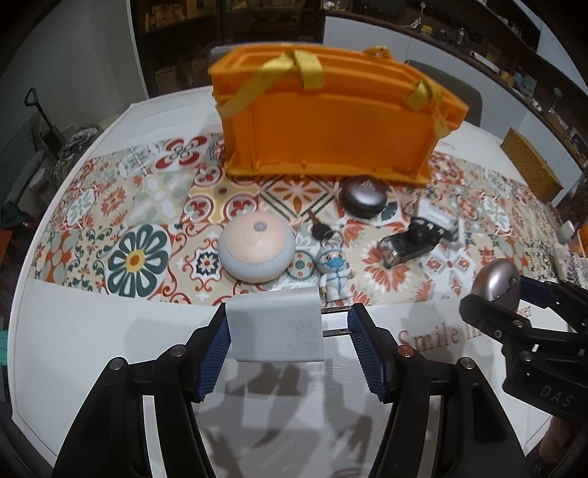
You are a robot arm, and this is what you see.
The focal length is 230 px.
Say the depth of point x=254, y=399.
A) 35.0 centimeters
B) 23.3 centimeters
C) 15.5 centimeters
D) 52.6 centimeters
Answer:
C)
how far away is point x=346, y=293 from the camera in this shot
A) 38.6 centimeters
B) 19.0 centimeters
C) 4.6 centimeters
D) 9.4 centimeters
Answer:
B)
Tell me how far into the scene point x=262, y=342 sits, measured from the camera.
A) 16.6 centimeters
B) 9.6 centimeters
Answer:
B)
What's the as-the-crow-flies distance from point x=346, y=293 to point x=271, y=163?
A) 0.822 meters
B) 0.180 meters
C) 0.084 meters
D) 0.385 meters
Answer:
B)
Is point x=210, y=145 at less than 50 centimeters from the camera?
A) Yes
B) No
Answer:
A)
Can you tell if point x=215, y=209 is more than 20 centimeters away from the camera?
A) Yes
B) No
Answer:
A)
